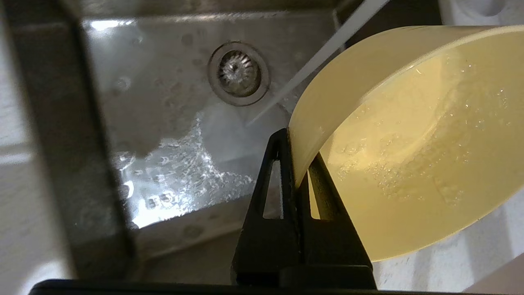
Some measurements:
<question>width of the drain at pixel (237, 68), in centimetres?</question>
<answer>Edge to edge, the drain at pixel (237, 68) spans 11.3 centimetres.</answer>
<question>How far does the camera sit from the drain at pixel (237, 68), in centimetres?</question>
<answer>The drain at pixel (237, 68) sits 48.5 centimetres from the camera.</answer>
